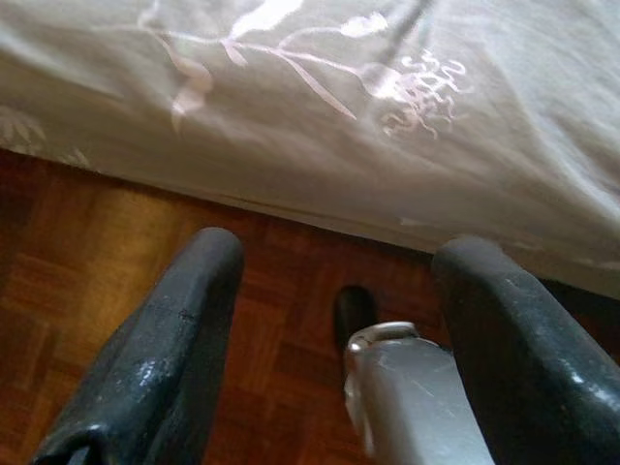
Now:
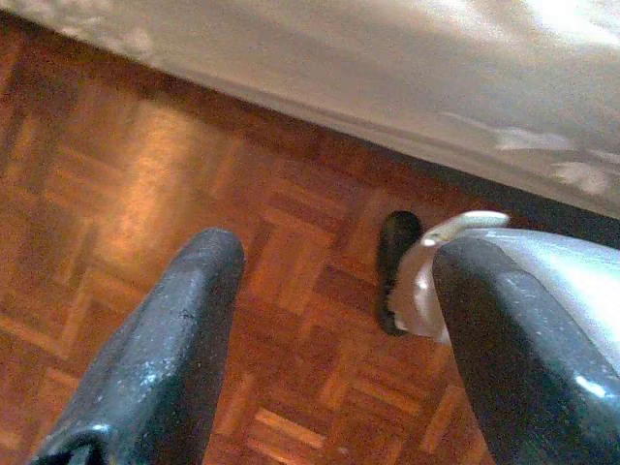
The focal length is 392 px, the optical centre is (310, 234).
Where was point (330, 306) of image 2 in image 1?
[292, 384]
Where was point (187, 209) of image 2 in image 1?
hidden
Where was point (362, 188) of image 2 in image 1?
[310, 265]
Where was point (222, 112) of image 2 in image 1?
[171, 208]
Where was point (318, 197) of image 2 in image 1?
[268, 278]
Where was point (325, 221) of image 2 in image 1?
[277, 300]
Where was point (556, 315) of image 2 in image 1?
on the gripper
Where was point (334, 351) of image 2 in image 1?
[301, 428]
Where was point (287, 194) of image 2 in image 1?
hidden
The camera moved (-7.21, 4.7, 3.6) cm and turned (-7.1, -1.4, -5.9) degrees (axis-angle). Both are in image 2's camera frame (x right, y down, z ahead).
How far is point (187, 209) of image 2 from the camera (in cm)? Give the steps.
Match in image 1: hidden, so can't triangulate
Estimated depth ≈ 67.0 cm
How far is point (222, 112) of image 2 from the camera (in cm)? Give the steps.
Match in image 1: (171, 208)
Lens distortion: small
Without the rotation = (171, 208) rotated by (7.1, 1.4, 5.9) degrees = (185, 145)
Parallax in x = 185 - 222 = -37 px
Pixels from centre = 185 - 310 = -125 px
Depth = (focal length × move right - pixels from centre × move ahead) / parallax = (392 × (-7.21) - (-125) × 3.6) / (-37) = (-2826.32 - (-450)) / (-37) = -2376.32 / (-37) = 64.2 cm
